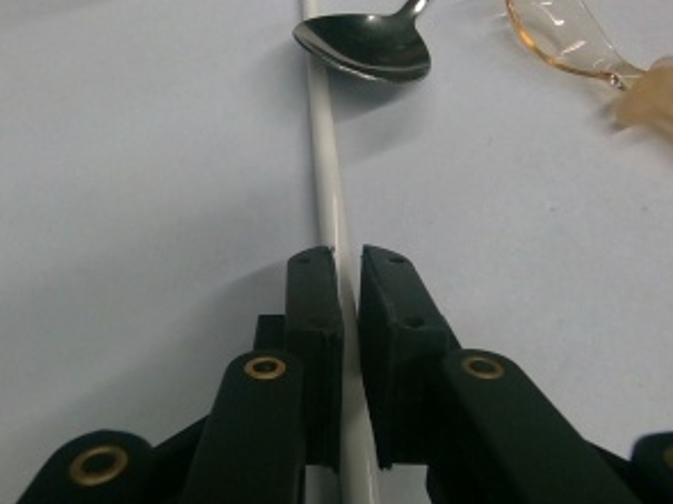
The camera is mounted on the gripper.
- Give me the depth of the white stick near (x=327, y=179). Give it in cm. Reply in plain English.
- The camera sees the white stick near (x=327, y=179) at a depth of 13 cm.
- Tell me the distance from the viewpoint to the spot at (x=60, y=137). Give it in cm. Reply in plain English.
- Seen from the camera, the spot at (x=60, y=137) lies at a depth of 12 cm.
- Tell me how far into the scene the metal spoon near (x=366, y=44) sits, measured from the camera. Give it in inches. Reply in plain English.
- The camera is separated from the metal spoon near (x=366, y=44) by 5 in.
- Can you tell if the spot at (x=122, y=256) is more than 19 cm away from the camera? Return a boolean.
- False
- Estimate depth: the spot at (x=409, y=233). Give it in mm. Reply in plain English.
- From where the picture was taken, the spot at (x=409, y=233) is about 127 mm away.
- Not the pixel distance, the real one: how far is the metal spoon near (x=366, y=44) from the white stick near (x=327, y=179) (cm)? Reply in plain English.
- Measured in 3D, the distance from the metal spoon near (x=366, y=44) to the white stick near (x=327, y=179) is 4 cm.
